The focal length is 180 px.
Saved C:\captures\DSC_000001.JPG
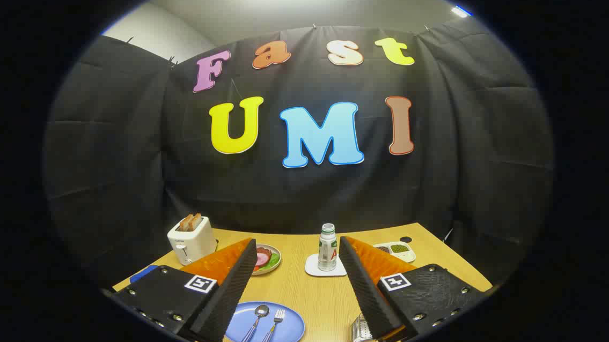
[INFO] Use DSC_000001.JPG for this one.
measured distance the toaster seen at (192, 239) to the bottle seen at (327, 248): 43.5 centimetres.
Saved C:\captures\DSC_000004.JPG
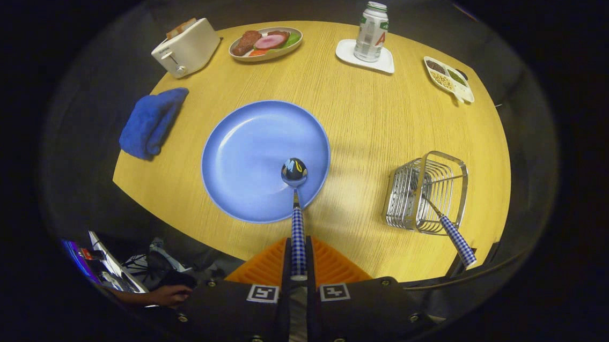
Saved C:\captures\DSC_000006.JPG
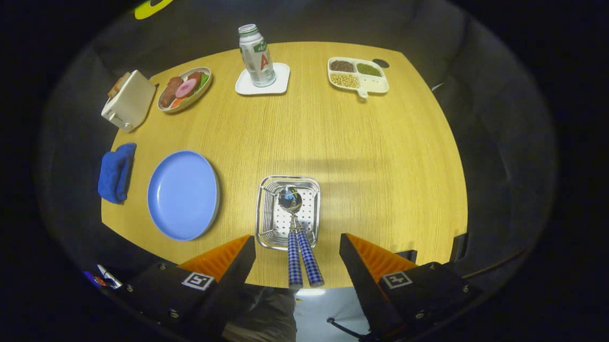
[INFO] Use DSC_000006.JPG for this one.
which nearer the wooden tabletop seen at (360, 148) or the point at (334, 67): The wooden tabletop seen at (360, 148).
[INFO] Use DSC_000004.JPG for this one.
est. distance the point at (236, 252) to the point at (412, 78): 55.5 centimetres.
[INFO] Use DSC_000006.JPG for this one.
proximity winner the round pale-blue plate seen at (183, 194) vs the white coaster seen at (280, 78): The round pale-blue plate.
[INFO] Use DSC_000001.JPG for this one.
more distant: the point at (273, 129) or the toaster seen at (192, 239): The point at (273, 129).
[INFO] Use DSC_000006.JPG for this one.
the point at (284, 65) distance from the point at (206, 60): 38.7 centimetres.
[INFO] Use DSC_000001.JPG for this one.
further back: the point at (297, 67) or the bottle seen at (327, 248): The point at (297, 67).
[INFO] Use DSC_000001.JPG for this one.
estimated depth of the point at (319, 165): 75.7 centimetres.
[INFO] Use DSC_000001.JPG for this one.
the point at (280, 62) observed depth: 70.1 centimetres.
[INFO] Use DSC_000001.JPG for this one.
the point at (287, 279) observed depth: 44.2 centimetres.
